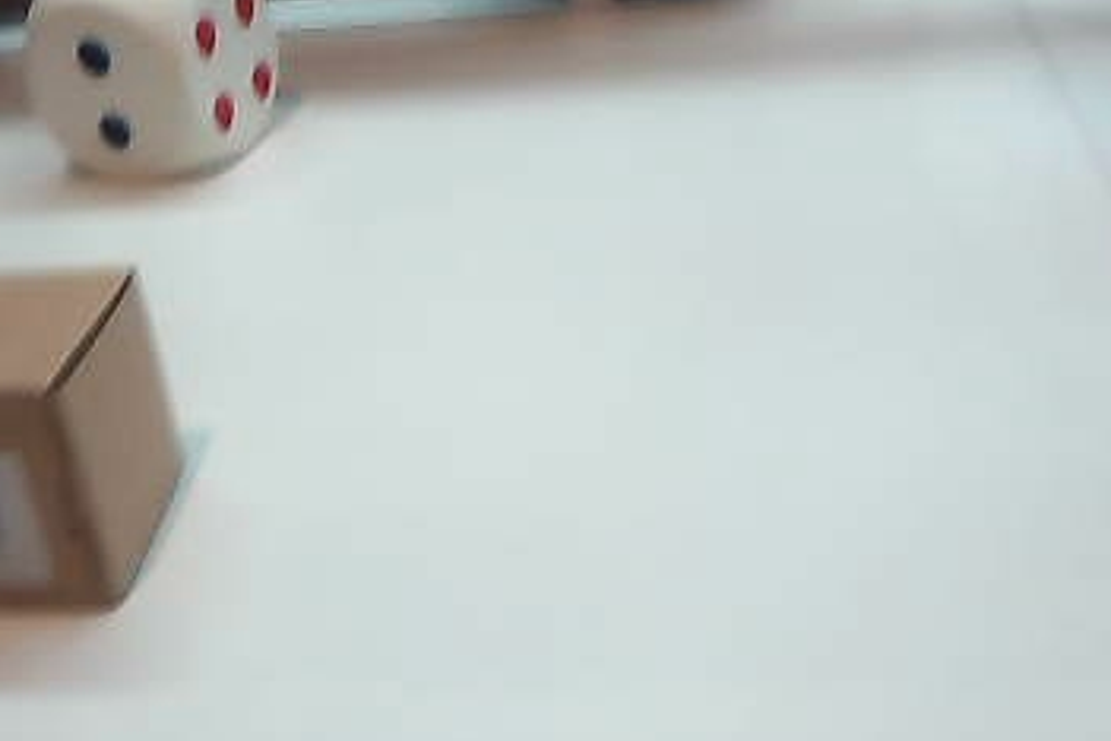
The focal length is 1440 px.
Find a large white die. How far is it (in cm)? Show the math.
Pixel: (153, 71)
Edges: (27, 68), (276, 43)
Apparent span = √((276 − 27)² + (68 − 43)²) = 250 px
Real span ≈ 10.6 cm
Depth = focal length × real span ÷ apparent span = 1440 × 10.6 ÷ 250 = 61.1 cm
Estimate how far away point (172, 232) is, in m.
0.571
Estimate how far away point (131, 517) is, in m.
0.384
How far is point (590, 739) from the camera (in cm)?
31.9
